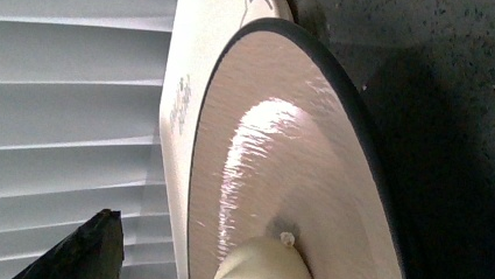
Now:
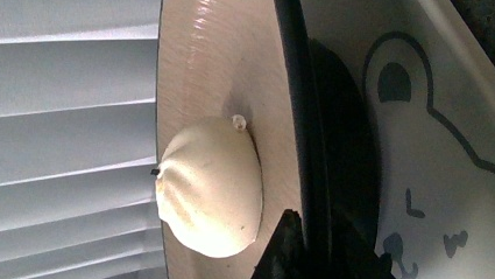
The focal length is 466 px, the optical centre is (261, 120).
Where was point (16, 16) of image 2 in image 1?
[57, 2]
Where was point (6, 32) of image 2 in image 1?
[49, 12]
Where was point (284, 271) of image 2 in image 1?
on the gripper
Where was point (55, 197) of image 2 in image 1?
[64, 170]
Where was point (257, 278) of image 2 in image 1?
on the gripper
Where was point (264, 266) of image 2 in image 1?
on the gripper
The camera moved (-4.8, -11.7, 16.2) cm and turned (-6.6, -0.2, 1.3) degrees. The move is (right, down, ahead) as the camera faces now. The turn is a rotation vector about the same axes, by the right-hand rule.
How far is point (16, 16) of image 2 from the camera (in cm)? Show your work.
In image 1: (57, 2)
Lens distortion: small
With the camera's turn undone = (57, 2) rotated by (6.6, 0.2, -1.3) degrees = (48, -52)
Shift in y = -52 − 16 = -68 px
Pixels from centre = -52 − 120 = -172 px
Depth = (focal length × move down − pixels from centre × move ahead) ÷ shift = (466 × (-11.7) − (-172) × 16.2) ÷ (-68) = (-5452.2 − (-2786.4)) ÷ (-68) = -2665.8 ÷ (-68) = 39.2 cm
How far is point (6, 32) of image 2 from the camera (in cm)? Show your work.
In image 1: (49, 12)
Lens distortion: small
With the camera's turn undone = (49, 12) rotated by (6.6, 0.2, -1.3) degrees = (41, -41)
Shift in y = -41 − 32 = -73 px
Pixels from centre = -41 − 120 = -161 px
Depth = (focal length × move down − pixels from centre × move ahead) ÷ shift = (466 × (-11.7) − (-161) × 16.2) ÷ (-73) = (-5452.2 − (-2608.2)) ÷ (-73) = -2844 ÷ (-73) = 39.0 cm
